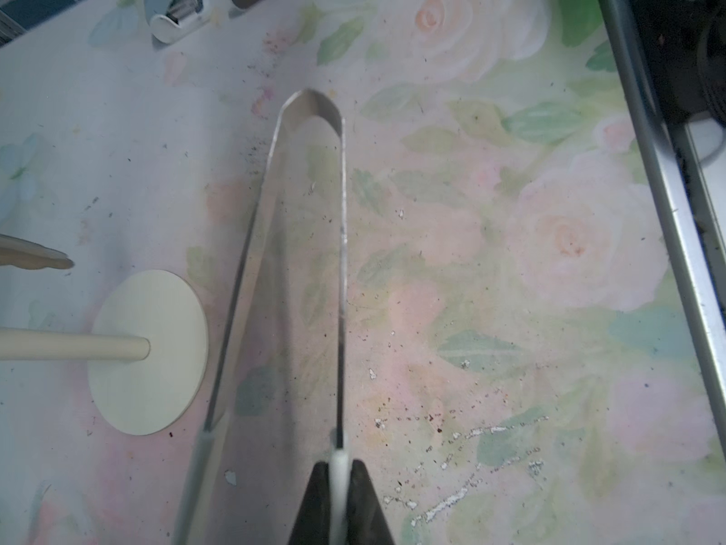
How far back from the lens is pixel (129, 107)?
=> 0.329 meters
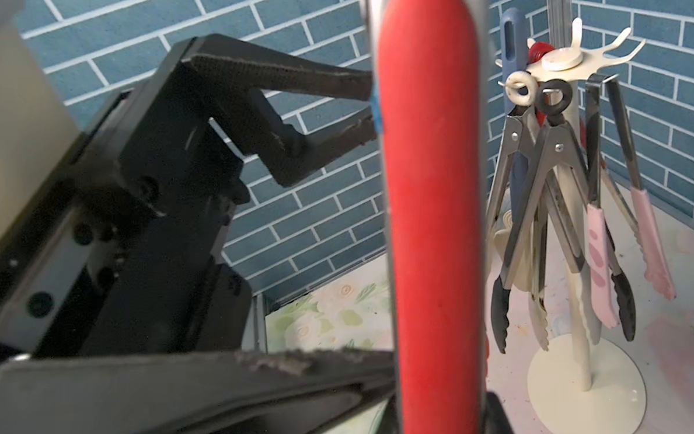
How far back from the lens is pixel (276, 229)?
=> 0.784 meters
